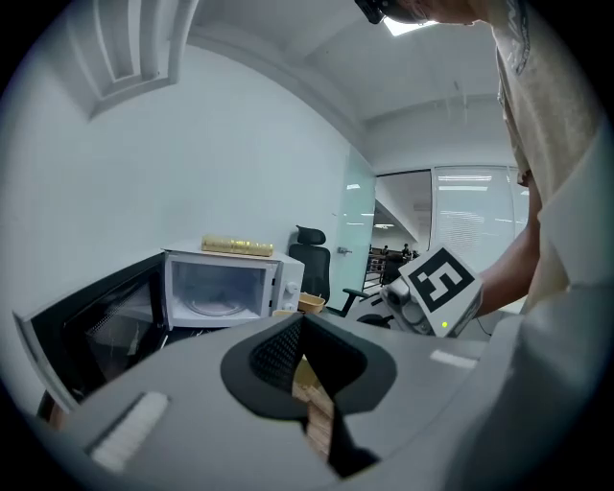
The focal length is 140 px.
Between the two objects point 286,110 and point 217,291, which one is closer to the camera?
point 217,291

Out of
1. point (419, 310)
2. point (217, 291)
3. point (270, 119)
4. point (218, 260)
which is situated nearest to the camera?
point (419, 310)

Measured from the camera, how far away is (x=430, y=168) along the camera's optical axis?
157.1 centimetres

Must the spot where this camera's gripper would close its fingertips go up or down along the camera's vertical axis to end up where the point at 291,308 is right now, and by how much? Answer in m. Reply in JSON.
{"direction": "down", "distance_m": 0.158}

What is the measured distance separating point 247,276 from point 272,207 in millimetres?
694

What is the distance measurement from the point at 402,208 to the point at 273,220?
3.598 metres

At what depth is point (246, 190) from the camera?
964 millimetres

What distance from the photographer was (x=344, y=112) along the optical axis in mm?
1765

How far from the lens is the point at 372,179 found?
2062 mm

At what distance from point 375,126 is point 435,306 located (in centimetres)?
326.9

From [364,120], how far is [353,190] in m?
1.741

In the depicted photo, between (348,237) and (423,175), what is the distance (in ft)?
5.576

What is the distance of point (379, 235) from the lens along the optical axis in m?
4.044

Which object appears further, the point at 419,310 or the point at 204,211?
the point at 204,211

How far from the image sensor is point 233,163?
0.873 m

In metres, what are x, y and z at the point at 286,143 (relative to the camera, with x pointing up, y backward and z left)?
(0.889, -1.110, 0.177)

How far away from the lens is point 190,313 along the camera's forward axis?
357 mm

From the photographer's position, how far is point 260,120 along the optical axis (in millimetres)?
926

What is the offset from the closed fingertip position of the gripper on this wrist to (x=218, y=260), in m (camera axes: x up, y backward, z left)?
(0.010, -0.253, 0.252)

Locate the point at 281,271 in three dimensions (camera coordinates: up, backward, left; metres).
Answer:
(-0.086, -0.447, 0.079)

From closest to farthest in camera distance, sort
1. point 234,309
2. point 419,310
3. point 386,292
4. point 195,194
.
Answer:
point 419,310, point 386,292, point 234,309, point 195,194

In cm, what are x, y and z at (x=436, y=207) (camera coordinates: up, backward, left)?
(49.5, -151.3, -173.4)

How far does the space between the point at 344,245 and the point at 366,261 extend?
2.069 ft

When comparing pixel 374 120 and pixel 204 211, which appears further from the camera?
pixel 374 120

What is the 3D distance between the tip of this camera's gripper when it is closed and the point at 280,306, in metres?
0.386

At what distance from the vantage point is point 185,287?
0.488 meters

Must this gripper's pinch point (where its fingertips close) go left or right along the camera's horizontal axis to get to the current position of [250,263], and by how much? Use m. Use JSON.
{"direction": "left", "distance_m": 0.174}
